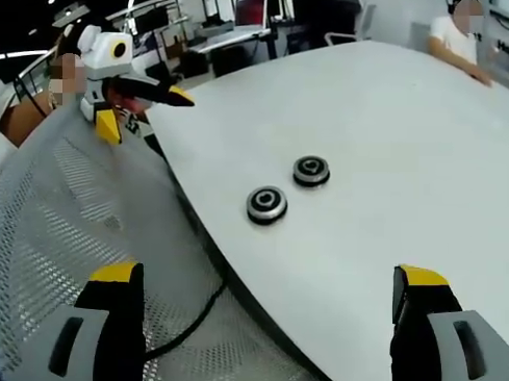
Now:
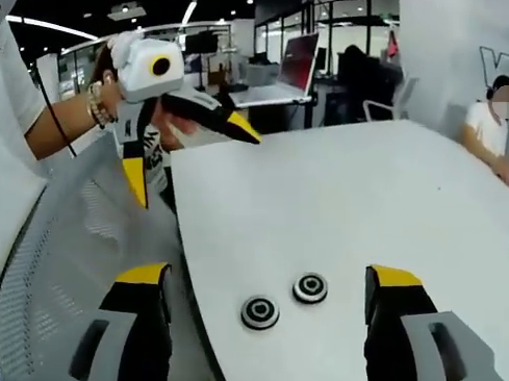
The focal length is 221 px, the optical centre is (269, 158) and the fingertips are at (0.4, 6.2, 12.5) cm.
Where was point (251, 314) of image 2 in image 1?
[257, 206]
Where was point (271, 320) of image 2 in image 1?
[280, 208]
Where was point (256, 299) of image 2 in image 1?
[259, 191]
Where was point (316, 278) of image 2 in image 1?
[315, 159]
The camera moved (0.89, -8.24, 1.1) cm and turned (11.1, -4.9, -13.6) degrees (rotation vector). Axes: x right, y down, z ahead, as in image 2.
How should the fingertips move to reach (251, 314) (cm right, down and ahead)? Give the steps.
Same point in image 1: (257, 206)
Lens distortion: too large to triangulate
Depth by eye ≈ 19.8 cm
Right of the camera ≈ -2.0 cm
Down from the camera ≈ 17.3 cm
Offset = (right, down, depth) - fingertips = (-2.0, 17.3, 19.8) - (0.4, 6.2, 12.5) = (-2.4, 11.1, 7.3) cm
Between the fingers? no
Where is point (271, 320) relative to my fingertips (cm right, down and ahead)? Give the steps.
Same point in image 1: (280, 208)
Lens distortion: too large to triangulate
Depth by eye ≈ 19.3 cm
Right of the camera ≈ 0.2 cm
Down from the camera ≈ 17.7 cm
Offset = (right, down, depth) - fingertips = (0.2, 17.7, 19.3) - (0.4, 6.2, 12.5) = (-0.2, 11.5, 6.8) cm
Between the fingers? no
